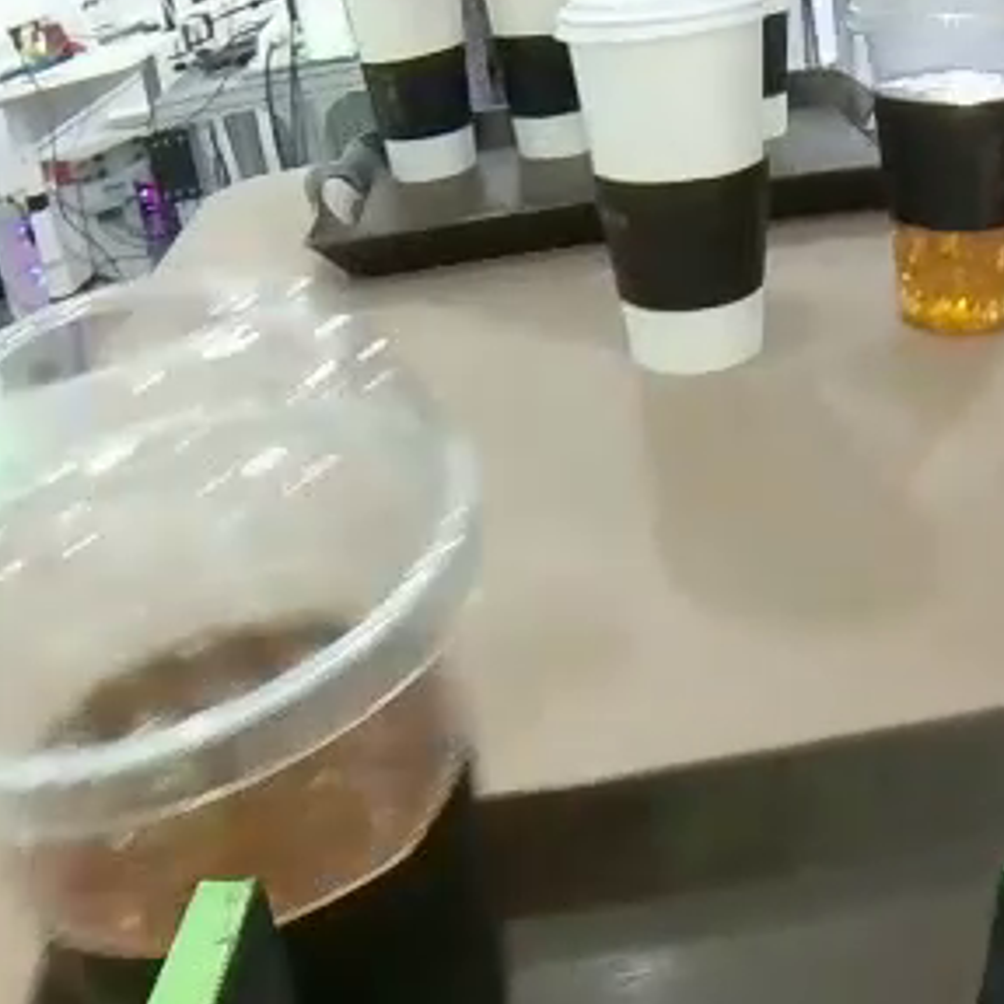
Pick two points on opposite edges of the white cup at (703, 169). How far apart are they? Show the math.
Physical size ≈ 6.9 cm
Endpoints: (601, 189), (762, 158)
Size in the image = √((762 − 601)² + (189 − 158)²) = 164 px
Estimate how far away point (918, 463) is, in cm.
47.1
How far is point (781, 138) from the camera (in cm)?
86.3
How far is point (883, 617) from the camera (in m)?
0.391
